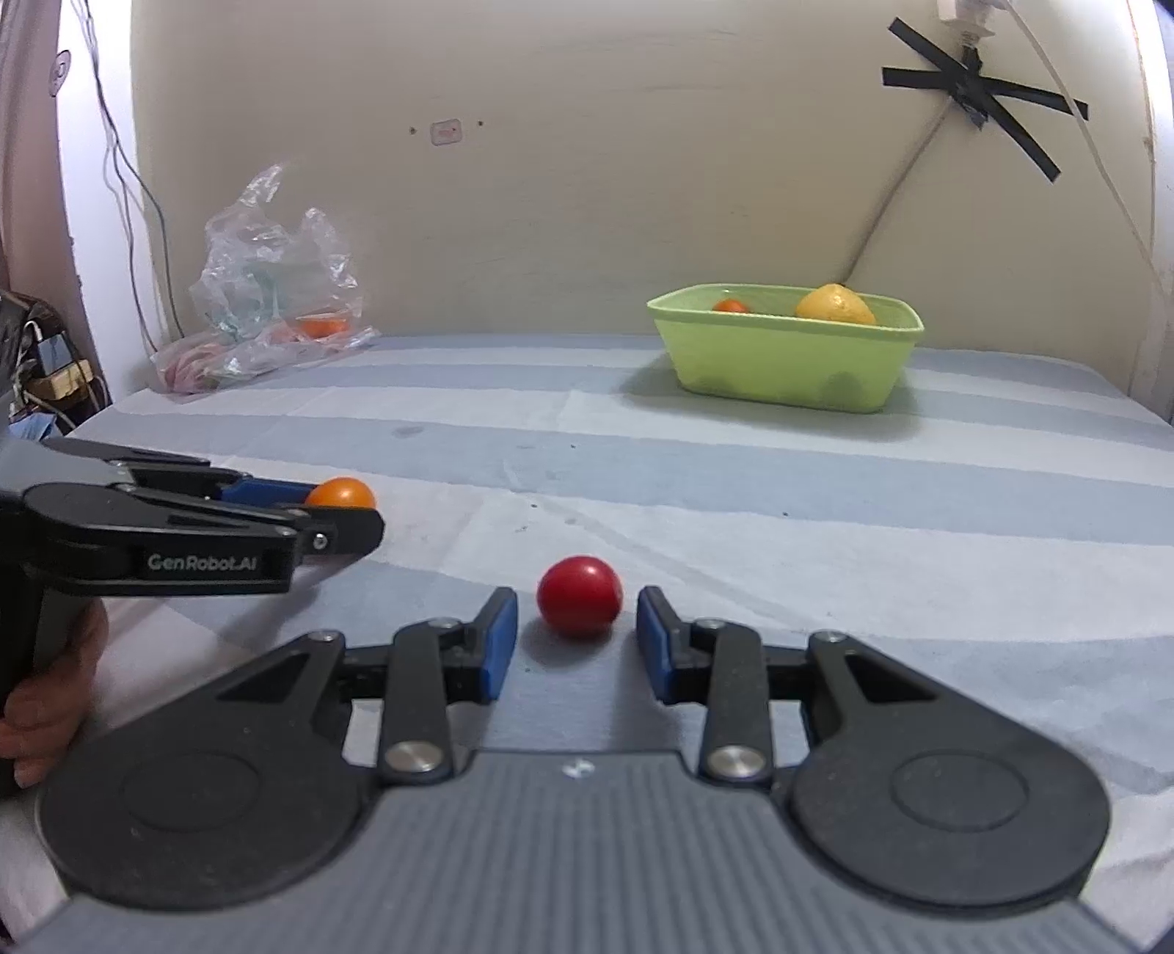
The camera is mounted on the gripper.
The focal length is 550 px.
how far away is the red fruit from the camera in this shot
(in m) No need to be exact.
about 0.15 m

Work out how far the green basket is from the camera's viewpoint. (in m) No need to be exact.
about 0.30 m

